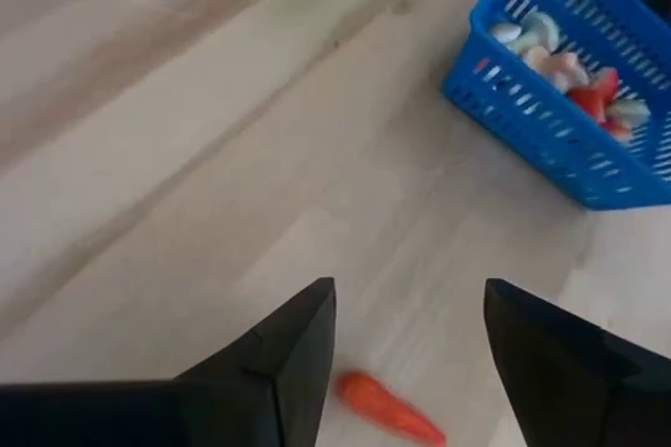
After a horizontal flip (left swapped with right), which half of the image would the part of the blue tray near [646, 173] be in, right or left?
Answer: left
Were the photo reflected across its horizontal midline, where would the blue tray near [646, 173] end up, left or right?
Answer: right
